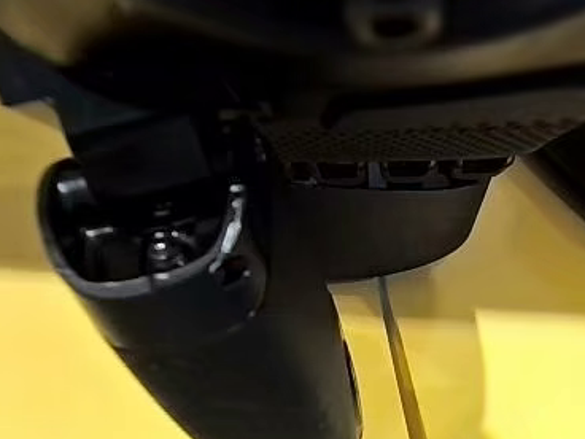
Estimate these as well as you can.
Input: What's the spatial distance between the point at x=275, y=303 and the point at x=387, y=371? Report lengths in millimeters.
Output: That's roughly 70 millimeters.
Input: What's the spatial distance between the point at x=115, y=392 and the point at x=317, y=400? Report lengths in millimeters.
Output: That's roughly 67 millimeters.
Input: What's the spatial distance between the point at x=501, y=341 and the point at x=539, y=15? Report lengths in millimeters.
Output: That's roughly 106 millimeters.
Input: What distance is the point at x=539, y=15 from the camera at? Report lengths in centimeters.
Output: Roughly 4.4 centimeters.
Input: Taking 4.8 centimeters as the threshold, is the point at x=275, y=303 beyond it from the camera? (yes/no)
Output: Yes
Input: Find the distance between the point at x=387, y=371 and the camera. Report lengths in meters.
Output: It's about 0.119 meters away.
